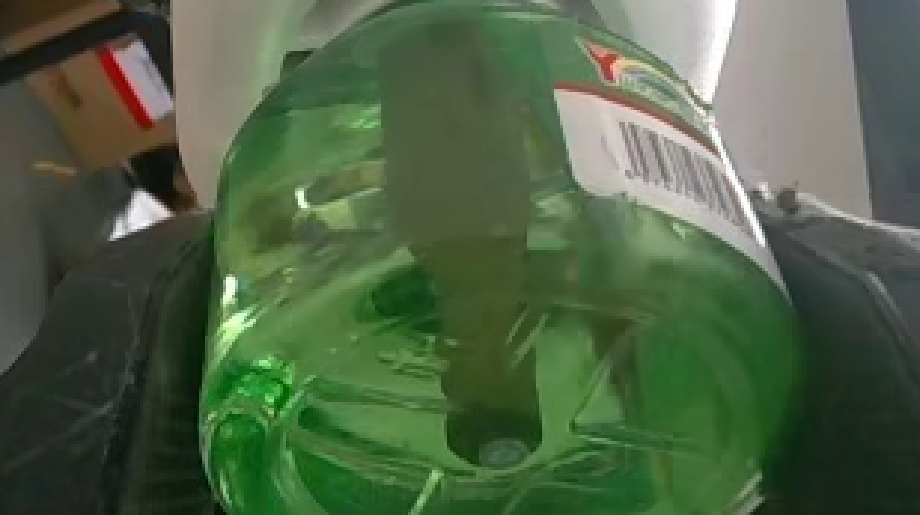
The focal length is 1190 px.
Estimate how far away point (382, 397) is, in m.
0.082
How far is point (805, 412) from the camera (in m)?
0.079
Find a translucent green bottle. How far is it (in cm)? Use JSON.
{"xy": [501, 382], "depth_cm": 8.1}
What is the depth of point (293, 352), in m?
0.081
